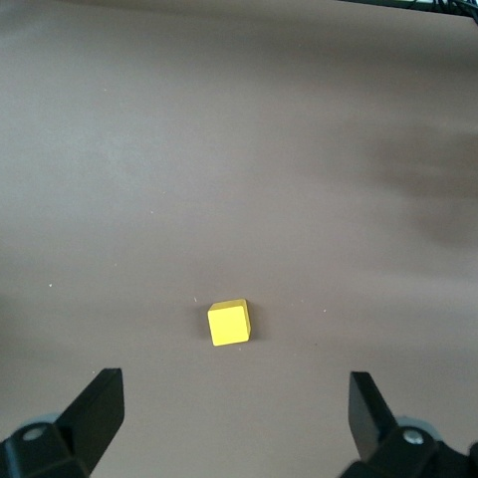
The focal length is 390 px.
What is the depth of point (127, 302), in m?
0.572
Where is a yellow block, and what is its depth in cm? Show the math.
Location: (228, 318)
Opposite edges: (209, 325), (248, 319)
Apparent size = √((248 - 209)² + (325 - 319)²) = 39 px
Real size ≈ 5.4 cm
Depth = focal length · real size / apparent size = 390 · 5.4 / 39 = 54.0 cm
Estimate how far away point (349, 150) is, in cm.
54.9
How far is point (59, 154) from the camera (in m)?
0.560
